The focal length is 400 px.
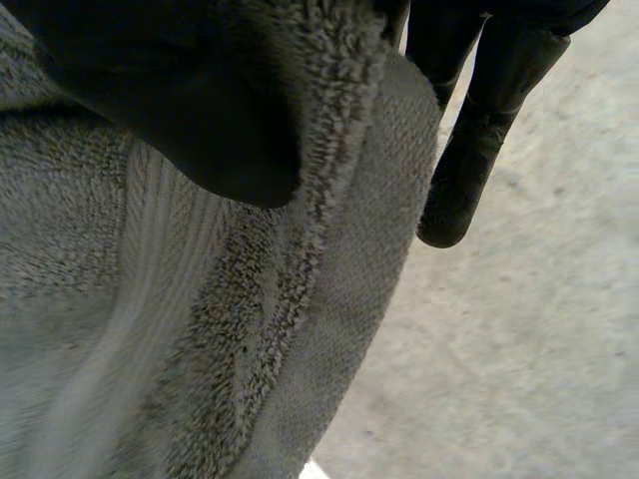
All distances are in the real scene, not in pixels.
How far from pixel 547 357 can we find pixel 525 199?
0.24 meters

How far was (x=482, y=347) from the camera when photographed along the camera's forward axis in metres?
0.61

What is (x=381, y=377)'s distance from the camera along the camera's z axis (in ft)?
2.14

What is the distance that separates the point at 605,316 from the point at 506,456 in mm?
255

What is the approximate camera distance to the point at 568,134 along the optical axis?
58.5cm

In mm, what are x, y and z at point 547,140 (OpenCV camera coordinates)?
(352, -146, 594)

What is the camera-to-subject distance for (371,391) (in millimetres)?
658

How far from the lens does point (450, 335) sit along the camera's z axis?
62.3 centimetres

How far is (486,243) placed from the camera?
61.2cm

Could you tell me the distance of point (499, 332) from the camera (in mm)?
601

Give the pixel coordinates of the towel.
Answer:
(201, 339)

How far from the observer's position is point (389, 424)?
0.65 m

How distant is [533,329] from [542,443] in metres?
0.17

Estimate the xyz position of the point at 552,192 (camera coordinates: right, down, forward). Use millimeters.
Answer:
(356, -67, 588)

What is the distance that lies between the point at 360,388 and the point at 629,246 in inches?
17.96
